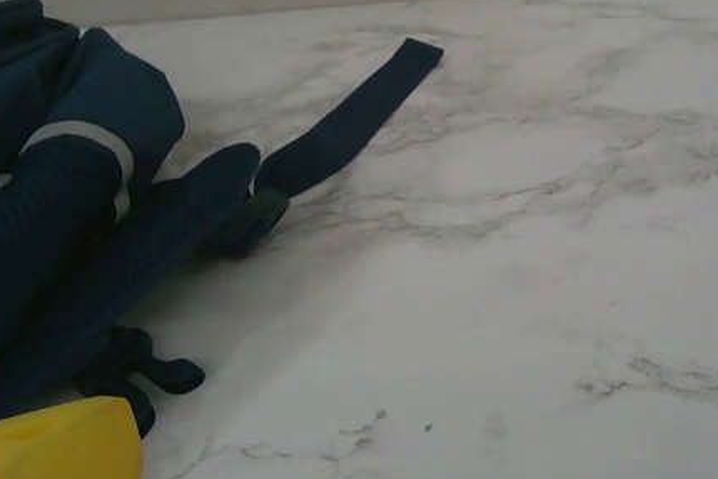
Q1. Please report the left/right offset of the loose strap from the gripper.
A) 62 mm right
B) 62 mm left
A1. B

